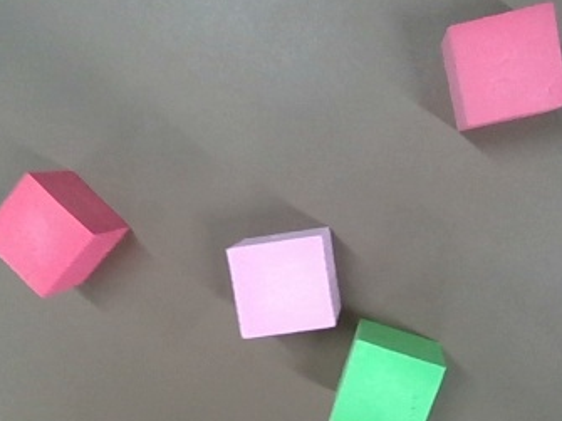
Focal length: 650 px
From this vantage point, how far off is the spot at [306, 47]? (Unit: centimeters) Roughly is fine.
Around 46 cm.
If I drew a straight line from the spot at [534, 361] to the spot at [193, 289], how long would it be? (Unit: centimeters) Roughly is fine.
Around 26 cm.
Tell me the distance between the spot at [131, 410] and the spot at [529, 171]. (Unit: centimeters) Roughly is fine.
Around 35 cm.
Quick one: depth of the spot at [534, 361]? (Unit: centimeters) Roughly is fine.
Around 45 cm.
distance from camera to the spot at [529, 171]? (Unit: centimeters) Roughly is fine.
Around 44 cm.
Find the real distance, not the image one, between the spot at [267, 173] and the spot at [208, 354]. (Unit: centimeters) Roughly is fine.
Around 15 cm.
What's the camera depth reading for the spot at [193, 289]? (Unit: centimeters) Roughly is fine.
Around 49 cm.
